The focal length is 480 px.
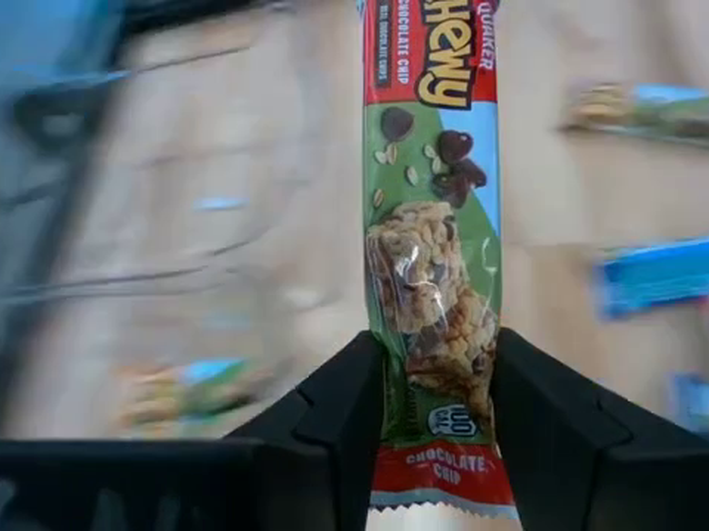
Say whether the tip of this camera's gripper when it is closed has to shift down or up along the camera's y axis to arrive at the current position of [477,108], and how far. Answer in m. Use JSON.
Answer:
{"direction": "up", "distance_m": 0.054}

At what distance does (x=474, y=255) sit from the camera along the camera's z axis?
0.10 metres

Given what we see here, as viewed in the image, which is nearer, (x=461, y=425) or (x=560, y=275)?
(x=461, y=425)

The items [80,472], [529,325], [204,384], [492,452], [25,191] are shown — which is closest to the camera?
[80,472]

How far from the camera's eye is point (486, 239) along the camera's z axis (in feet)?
0.31

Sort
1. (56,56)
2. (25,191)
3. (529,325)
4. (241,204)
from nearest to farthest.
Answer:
(529,325) → (241,204) → (25,191) → (56,56)

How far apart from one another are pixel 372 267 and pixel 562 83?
11.82 inches

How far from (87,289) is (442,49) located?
1.227 feet

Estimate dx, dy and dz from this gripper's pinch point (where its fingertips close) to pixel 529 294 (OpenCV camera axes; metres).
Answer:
(0.084, -0.003, 0.165)

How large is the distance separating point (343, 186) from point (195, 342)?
0.493ft

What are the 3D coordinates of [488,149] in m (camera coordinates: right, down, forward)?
(0.028, -0.024, 0.098)

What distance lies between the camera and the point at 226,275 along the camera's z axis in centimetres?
35.3

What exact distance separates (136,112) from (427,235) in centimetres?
45.7

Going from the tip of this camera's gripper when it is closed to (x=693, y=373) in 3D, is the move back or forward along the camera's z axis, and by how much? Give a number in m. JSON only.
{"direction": "forward", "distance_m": 0.119}

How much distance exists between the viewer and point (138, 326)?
36.0cm

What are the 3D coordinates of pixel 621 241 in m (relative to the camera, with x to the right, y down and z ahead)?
(0.157, -0.014, 0.268)

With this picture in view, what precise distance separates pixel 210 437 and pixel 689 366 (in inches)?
10.19

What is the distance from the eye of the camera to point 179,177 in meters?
0.41

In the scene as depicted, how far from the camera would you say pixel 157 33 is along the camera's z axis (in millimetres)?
522

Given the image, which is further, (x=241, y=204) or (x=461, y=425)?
(x=241, y=204)

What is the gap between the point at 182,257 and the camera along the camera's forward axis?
0.37 meters

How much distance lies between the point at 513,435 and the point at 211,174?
36.5 cm

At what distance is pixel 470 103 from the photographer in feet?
0.33

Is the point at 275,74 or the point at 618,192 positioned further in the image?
the point at 275,74

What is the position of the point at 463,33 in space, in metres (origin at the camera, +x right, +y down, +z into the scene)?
(0.023, -0.050, 0.101)

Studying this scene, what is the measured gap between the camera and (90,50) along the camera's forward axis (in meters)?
0.51

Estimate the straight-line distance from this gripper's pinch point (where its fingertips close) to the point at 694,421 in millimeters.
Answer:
194
